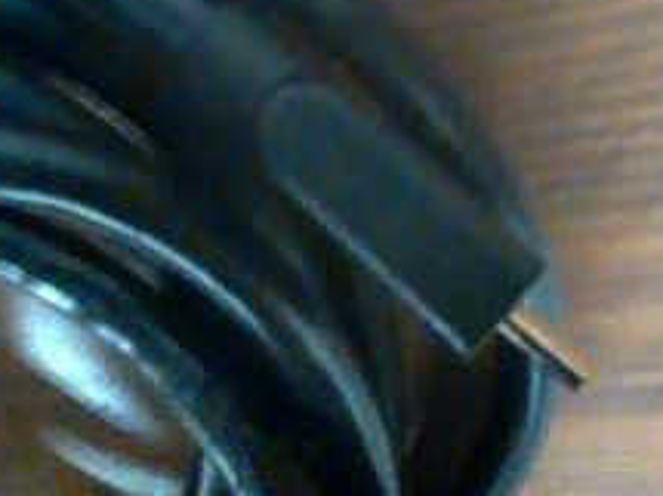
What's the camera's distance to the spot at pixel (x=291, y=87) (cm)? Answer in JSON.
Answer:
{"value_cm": 7.5}
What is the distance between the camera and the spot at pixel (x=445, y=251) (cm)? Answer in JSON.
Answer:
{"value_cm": 7.4}
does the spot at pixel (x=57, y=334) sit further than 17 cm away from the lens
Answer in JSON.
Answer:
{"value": false}
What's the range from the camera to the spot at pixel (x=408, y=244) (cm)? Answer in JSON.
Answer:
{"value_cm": 7.5}
